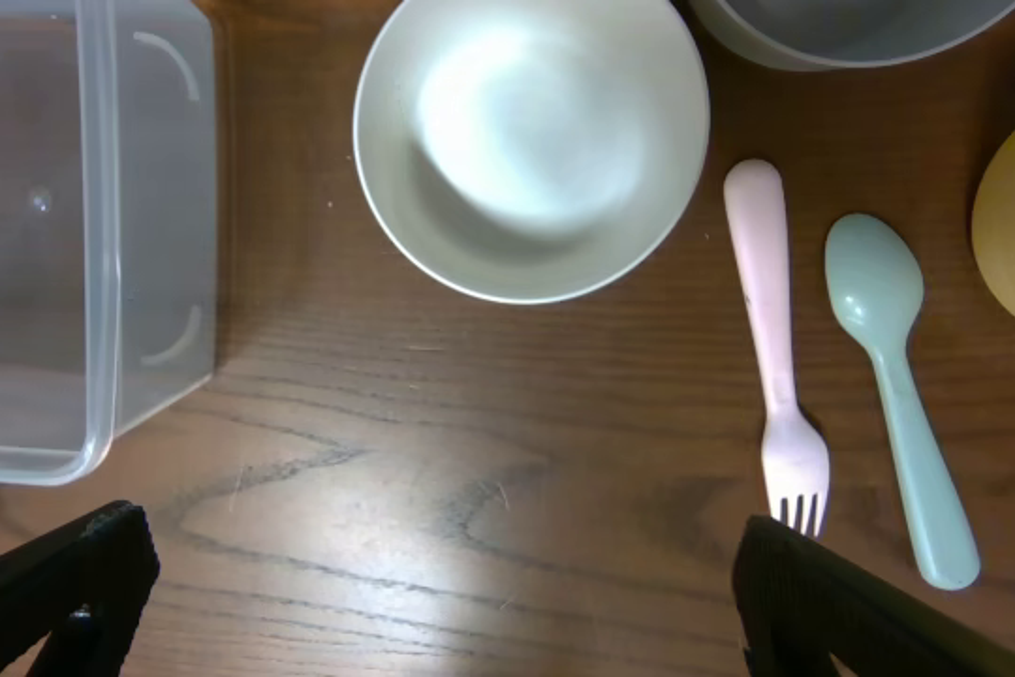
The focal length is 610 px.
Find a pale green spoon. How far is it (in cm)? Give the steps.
Pixel: (873, 269)
Opposite edges: (862, 214), (936, 585)
Size in pixels = √((936 - 862)² + (585 - 214)²) = 378 px
True size ≈ 15.5 cm
Depth = focal length · true size / size in pixels = 610 · 15.5 / 378 = 25.0 cm
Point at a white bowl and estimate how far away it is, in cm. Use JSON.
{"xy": [529, 125], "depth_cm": 24.7}
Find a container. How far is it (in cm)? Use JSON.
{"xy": [29, 170], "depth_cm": 27.5}
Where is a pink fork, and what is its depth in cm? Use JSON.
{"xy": [754, 204], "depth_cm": 23.7}
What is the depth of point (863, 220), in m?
0.237
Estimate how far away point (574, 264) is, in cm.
23.5
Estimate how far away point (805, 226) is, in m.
0.242
